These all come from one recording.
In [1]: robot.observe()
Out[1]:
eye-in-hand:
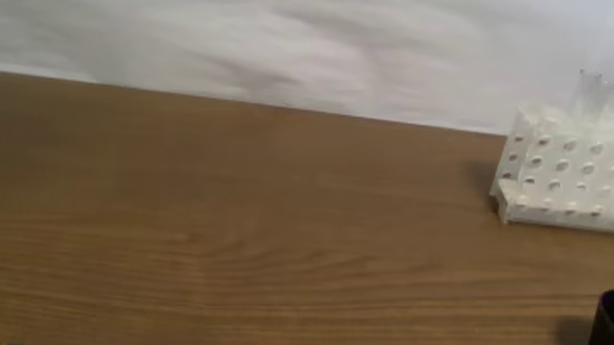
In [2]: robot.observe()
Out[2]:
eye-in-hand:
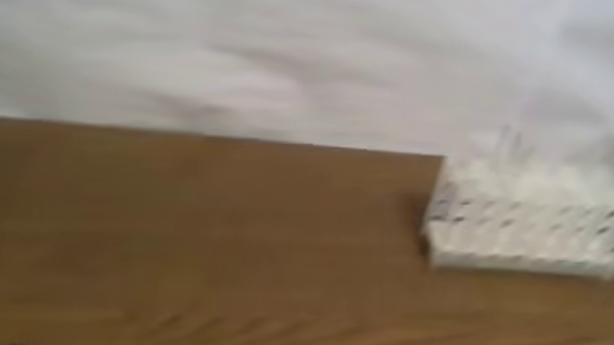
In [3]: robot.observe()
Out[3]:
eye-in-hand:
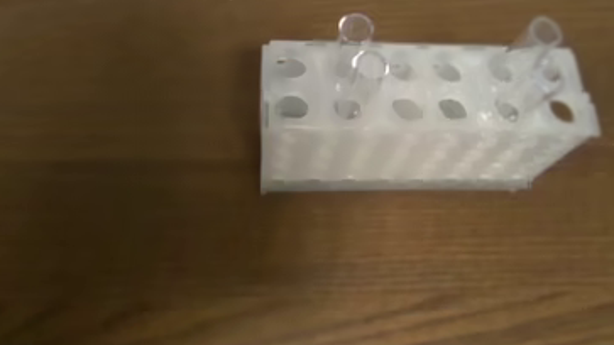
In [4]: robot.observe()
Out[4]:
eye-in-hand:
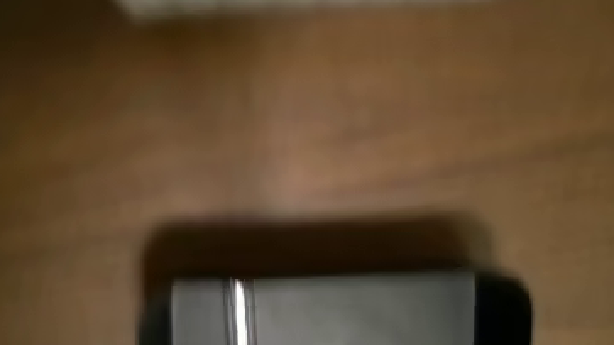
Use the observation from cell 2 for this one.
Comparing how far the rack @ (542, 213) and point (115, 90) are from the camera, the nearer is the rack @ (542, 213).
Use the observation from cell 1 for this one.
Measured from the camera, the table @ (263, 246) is 16.1 inches away.
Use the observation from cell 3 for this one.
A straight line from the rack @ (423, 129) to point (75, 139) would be 8.9 inches long.
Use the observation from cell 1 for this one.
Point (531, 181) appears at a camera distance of 18.0 inches.
